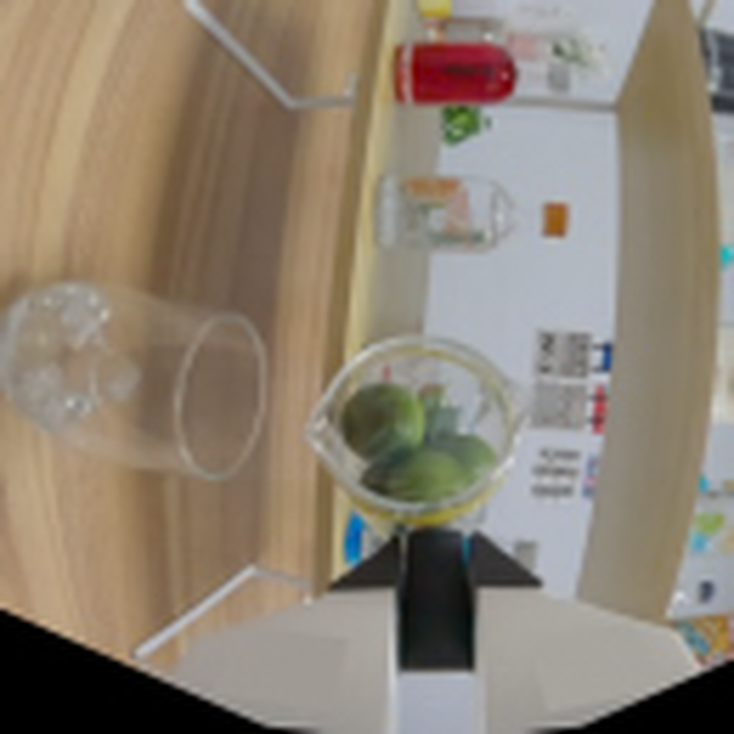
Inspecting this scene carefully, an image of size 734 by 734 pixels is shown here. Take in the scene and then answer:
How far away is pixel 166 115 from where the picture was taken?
0.284 metres

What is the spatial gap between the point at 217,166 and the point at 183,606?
0.363 meters

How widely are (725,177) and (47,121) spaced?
1.160 ft

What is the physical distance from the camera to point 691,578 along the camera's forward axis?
1795 millimetres

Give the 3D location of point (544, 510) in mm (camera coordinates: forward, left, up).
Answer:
(1979, -746, -644)

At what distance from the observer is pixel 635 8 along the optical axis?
3.171ft

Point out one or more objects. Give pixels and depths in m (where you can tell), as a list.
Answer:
- clear glass [132,381]
- small clear bowl [420,431]
- clear jar [448,211]
- wooden shelf [669,290]: 0.232 m
- wooden table [47,93]: 0.185 m
- red-capped bottle [460,70]: 0.227 m

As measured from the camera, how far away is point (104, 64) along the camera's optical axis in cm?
21.6

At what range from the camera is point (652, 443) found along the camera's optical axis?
24.3 centimetres

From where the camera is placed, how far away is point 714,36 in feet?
0.568

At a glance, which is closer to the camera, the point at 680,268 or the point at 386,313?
the point at 680,268

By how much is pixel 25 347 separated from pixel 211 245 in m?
0.221

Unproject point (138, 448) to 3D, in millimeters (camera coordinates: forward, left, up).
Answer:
(160, 81, -31)

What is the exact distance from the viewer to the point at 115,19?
0.685ft

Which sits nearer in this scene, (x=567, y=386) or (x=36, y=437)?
(x=36, y=437)

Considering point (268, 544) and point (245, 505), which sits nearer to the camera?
point (245, 505)

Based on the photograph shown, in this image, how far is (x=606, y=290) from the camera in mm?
1861

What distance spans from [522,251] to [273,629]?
2.056 metres
